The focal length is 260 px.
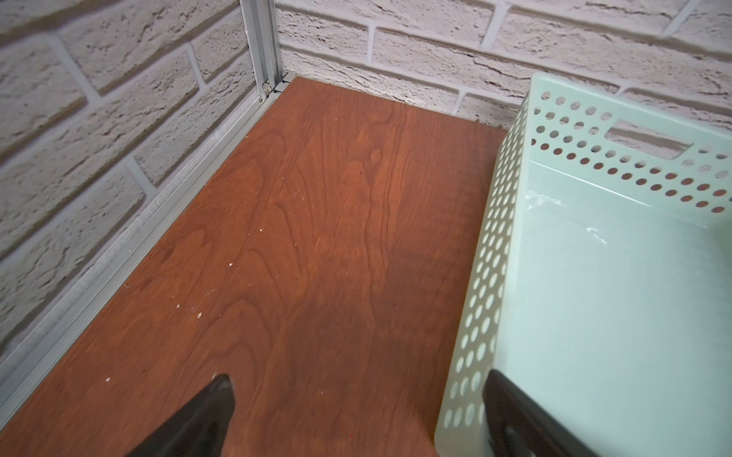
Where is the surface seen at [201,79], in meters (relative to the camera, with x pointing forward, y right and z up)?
(0.298, -0.186, 0.169)

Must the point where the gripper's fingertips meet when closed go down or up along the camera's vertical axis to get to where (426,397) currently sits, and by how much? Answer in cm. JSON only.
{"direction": "down", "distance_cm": 5.2}

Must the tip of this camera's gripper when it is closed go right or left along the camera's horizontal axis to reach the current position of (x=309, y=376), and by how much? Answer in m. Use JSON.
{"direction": "left", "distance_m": 0.035}

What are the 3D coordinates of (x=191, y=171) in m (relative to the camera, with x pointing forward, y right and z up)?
(0.314, -0.208, 0.072)

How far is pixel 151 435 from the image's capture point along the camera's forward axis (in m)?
0.066

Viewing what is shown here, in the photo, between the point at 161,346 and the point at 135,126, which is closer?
the point at 161,346

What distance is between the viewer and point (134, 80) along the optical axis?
0.747ft

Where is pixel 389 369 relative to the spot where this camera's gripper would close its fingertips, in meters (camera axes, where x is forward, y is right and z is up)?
(0.083, 0.020, -0.038)

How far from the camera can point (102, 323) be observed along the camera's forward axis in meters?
0.178

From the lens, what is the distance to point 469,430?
117mm

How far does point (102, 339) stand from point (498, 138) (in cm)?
42.7

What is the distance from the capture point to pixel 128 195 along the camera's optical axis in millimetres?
250

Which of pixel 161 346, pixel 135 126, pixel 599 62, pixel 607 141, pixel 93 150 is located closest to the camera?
pixel 161 346

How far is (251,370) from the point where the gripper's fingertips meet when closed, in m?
0.110

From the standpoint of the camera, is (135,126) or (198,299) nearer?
(198,299)

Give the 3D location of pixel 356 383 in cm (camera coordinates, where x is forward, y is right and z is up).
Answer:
(17.2, -0.3, -9.4)

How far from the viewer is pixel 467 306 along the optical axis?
19.5 cm

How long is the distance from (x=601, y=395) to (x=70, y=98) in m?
0.430

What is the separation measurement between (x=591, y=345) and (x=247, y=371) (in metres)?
0.255

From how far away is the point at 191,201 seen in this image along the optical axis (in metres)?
0.240

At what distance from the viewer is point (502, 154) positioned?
27.2cm

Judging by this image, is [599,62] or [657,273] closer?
[657,273]

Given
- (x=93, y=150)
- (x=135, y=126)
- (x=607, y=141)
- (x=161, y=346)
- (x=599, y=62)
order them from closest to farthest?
(x=161, y=346)
(x=93, y=150)
(x=135, y=126)
(x=607, y=141)
(x=599, y=62)

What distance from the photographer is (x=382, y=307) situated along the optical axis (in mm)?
202

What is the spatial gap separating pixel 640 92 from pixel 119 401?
57.3cm

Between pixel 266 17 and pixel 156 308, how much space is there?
1.169 feet

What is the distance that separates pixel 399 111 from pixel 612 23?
237mm
